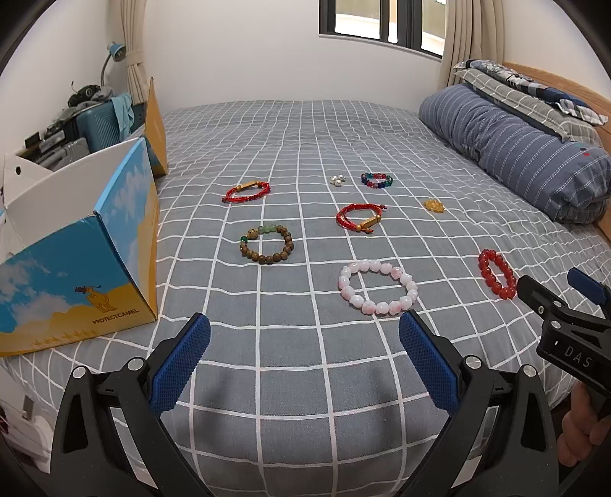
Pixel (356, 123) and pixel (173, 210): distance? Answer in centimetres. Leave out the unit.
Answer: 82.3
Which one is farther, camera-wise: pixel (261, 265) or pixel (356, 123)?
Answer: pixel (356, 123)
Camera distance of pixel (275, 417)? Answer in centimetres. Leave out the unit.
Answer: 12.7
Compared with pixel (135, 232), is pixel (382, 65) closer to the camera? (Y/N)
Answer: N
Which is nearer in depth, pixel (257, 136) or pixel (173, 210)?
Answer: pixel (173, 210)
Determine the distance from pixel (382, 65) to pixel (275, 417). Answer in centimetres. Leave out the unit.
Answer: 140.7
